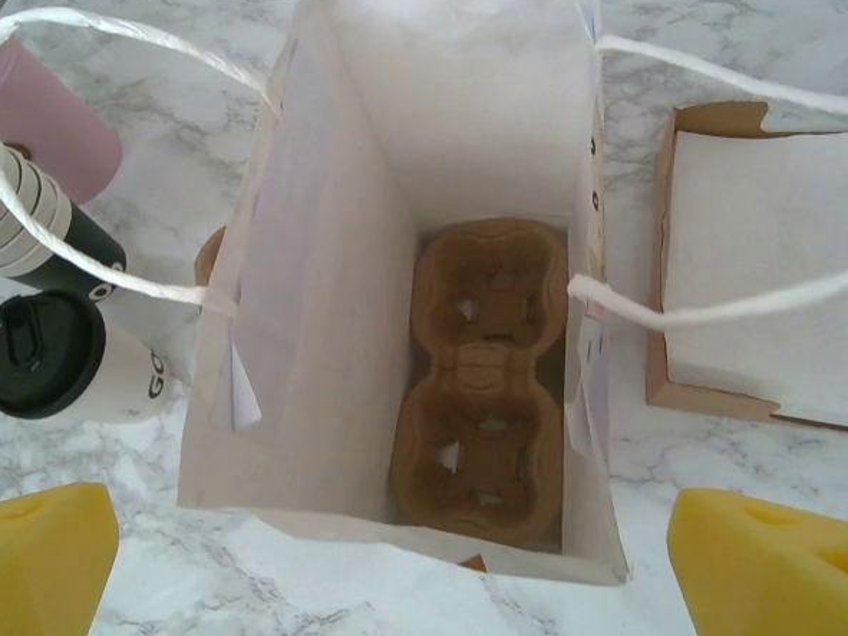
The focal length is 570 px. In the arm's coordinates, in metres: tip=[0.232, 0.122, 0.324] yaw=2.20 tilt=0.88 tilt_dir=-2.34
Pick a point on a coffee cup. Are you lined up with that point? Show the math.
Coffee cup: at (111, 373)
Where the gripper would land, going straight down: (490, 545)
Offset right in the image ≈ -0.247 m
Offset up in the image ≈ 0.107 m
Image right, in the arm's axes = (cos(yaw), sin(yaw)) = (cos(2.20), sin(2.20)) = (-0.589, 0.808)
Image up, in the arm's axes = (-sin(yaw), cos(yaw)) = (-0.808, -0.589)
Move = offset right × image right + offset up × image up = -0.247 × (-0.589, 0.808) + 0.107 × (-0.808, -0.589) = (0.059, -0.263) m
Target = tip + move = (0.232, 0.122) + (0.059, -0.263) = (0.291, -0.141) m
Distance to move = √(0.059² + (-0.263)²) = 0.270 m
Lined up (within 0.02 m)? 0.270 ≥ 0.02, so no
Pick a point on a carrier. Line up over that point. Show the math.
Carrier: at (482, 378)
Where the gripper would land, going straight down: (490, 545)
Offset right in the image ≈ 0.002 m
Offset up in the image ≈ 0.099 m
Image right, in the arm's axes = (cos(yaw), sin(yaw)) = (cos(2.20), sin(2.20)) = (-0.589, 0.808)
Image up, in the arm's axes = (-sin(yaw), cos(yaw)) = (-0.808, -0.589)
Move = offset right × image right + offset up × image up = 0.002 × (-0.589, 0.808) + 0.099 × (-0.808, -0.589) = (-0.081, -0.057) m
Target = tip + move = (0.232, 0.122) + (-0.081, -0.057) = (0.151, 0.065) m
Distance to move = √((-0.081)² + (-0.057)²) = 0.099 m
Lined up before moving (within 0.02 m)? 0.099 ≥ 0.02, so no
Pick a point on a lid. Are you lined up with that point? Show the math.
Lid: at (27, 358)
Where the gripper would land, going straight down: (490, 545)
Offset right in the image ≈ -0.281 m
Offset up in the image ≈ 0.108 m
Image right, in the arm's axes = (cos(yaw), sin(yaw)) = (cos(2.20), sin(2.20)) = (-0.589, 0.808)
Image up, in the arm's axes = (-sin(yaw), cos(yaw)) = (-0.808, -0.589)
Move = offset right × image right + offset up × image up = -0.281 × (-0.589, 0.808) + 0.108 × (-0.808, -0.589) = (0.078, -0.291) m
Target = tip + move = (0.232, 0.122) + (0.078, -0.291) = (0.310, -0.169) m
Distance to move = √(0.078² + (-0.291)²) = 0.301 m
Lined up (within 0.02 m)? 0.301 ≥ 0.02, so no
